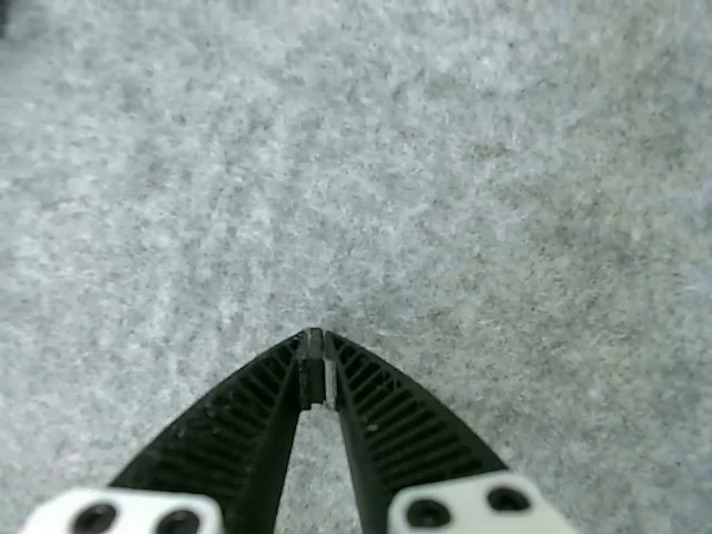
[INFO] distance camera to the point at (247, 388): 103mm
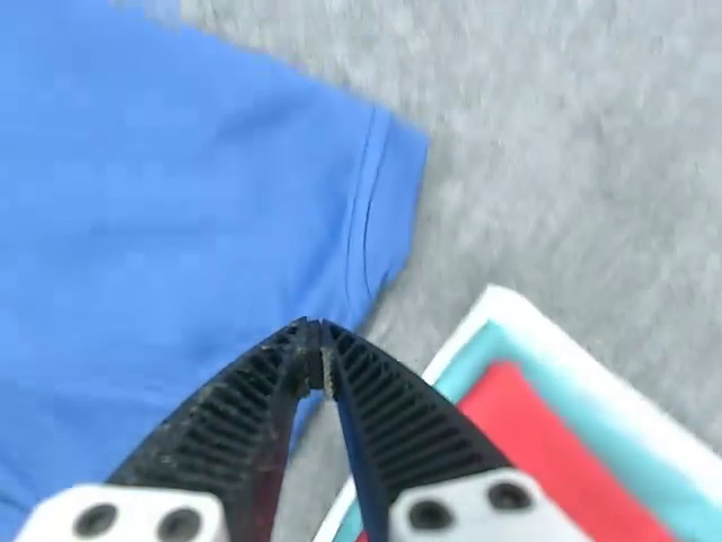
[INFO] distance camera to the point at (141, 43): 186mm
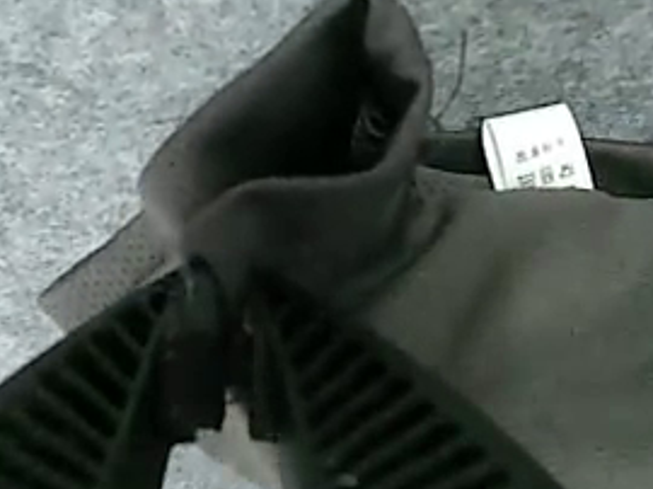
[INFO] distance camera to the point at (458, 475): 97mm
